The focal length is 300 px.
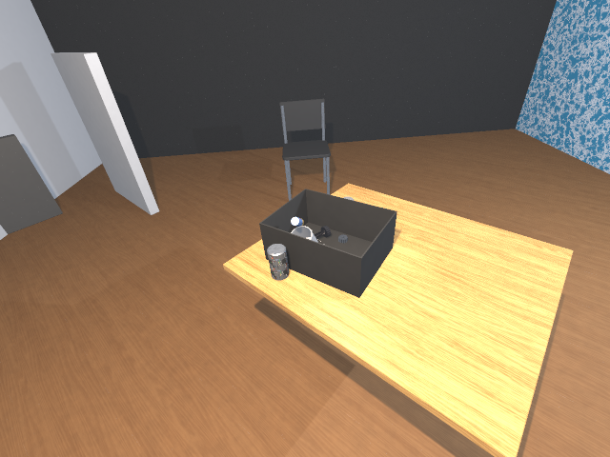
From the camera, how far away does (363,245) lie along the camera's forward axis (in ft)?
3.988

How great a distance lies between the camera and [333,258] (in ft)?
3.172

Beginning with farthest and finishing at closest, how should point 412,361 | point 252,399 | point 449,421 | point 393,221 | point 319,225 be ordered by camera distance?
point 252,399 > point 319,225 > point 393,221 > point 412,361 > point 449,421

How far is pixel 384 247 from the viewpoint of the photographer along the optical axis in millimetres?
1083

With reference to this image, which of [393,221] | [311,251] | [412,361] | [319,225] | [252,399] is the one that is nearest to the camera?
[412,361]

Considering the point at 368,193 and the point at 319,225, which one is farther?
the point at 368,193

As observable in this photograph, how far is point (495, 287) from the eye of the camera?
993 mm

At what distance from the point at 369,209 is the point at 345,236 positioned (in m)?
0.157

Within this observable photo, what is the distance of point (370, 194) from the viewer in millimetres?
1558

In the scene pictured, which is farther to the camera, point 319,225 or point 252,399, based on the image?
point 252,399

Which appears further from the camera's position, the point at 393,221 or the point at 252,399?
the point at 252,399

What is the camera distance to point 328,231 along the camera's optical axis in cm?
124.9

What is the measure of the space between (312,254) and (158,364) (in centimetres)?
120.0

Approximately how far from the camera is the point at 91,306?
201.3cm

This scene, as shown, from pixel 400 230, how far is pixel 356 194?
36.6cm

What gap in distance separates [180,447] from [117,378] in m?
0.547

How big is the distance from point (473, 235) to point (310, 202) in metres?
0.676

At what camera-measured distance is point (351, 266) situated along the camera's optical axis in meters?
0.938

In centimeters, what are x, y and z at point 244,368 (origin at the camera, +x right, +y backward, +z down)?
(-31.4, -157.2, 72.9)

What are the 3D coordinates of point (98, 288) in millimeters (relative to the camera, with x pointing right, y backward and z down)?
(-1459, -2145, 428)

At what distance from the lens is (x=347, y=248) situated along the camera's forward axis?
1203mm

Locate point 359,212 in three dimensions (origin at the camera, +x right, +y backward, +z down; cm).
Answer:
(21.5, -118.8, -6.2)

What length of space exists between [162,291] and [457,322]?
1.860 metres
